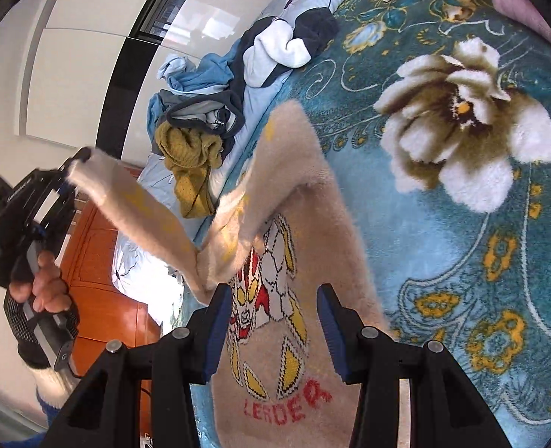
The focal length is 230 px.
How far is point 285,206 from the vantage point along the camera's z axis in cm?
25.4

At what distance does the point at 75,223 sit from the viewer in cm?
108.1

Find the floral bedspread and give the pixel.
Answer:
(479, 273)

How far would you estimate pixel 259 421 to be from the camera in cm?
18.7

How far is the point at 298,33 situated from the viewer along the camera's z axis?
0.285 metres

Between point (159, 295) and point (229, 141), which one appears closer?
point (229, 141)

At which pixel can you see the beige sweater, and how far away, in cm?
[304,235], 21.6 cm

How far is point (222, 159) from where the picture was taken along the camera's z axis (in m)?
0.495

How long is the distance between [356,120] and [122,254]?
977 mm

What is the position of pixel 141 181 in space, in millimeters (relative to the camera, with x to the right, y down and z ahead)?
(-743, -242, 1104)

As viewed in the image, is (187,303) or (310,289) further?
(187,303)

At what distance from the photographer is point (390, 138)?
0.557 ft

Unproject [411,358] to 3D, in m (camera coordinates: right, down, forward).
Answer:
(0.051, 0.049, 0.063)

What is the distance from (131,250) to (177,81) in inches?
27.38

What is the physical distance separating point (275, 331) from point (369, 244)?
125 mm

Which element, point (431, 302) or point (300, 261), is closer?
point (431, 302)

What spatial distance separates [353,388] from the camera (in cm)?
11.8

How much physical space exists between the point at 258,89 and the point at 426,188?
15.28 inches

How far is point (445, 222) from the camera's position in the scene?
0.385 ft
